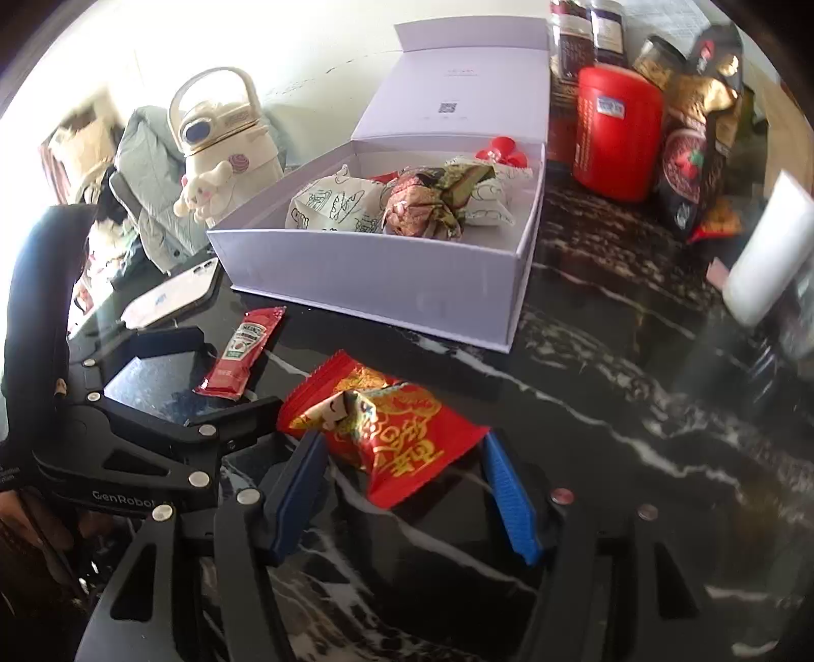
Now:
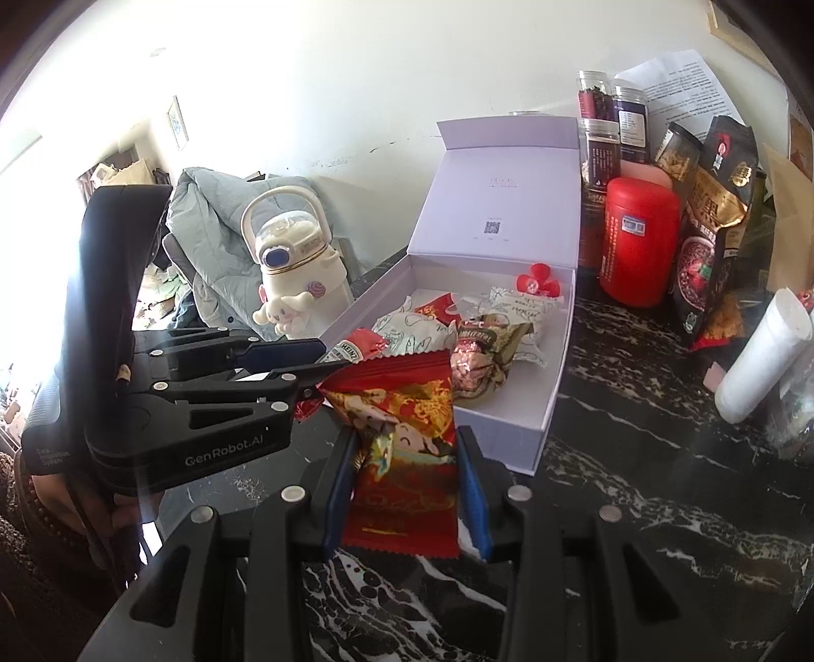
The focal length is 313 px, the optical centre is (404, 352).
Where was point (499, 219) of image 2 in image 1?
[456, 100]
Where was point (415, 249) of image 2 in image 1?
[360, 134]
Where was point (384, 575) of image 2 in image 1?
hidden
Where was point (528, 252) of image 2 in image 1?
[489, 127]
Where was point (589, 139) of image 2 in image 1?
[559, 32]
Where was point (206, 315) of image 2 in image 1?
[153, 252]
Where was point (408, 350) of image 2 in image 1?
[335, 206]
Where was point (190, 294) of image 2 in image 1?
[137, 237]
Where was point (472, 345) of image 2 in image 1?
[412, 180]
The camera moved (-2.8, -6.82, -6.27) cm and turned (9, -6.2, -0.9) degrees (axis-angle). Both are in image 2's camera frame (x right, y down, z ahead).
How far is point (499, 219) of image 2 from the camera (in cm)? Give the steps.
Match in image 1: (456, 100)
Lens distortion: too large to triangulate
Depth ≈ 36.2 cm
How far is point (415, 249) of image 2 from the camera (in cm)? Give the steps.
Match in image 1: (360, 134)
Lens distortion: too large to triangulate
Depth ≈ 40.7 cm
